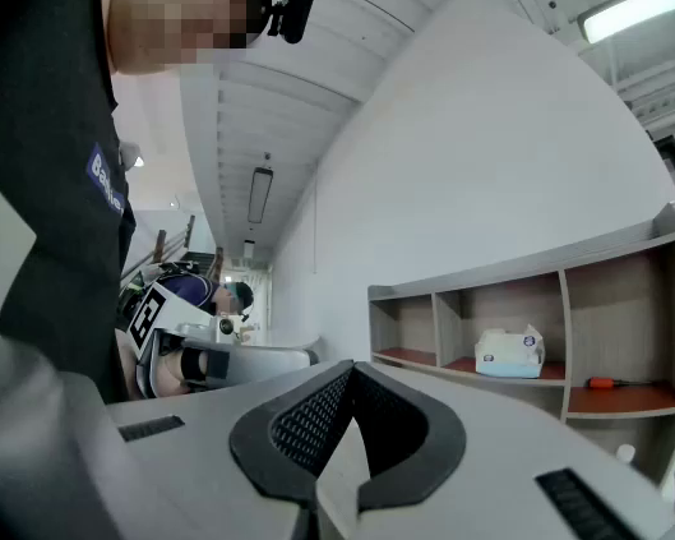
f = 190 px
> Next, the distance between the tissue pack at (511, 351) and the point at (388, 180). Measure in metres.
Roughly 0.9 m
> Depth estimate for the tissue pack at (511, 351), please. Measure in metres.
Roughly 0.3 m
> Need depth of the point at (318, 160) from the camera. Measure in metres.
Roughly 1.9 m
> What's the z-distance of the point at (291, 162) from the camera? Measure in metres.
Roughly 1.9 m
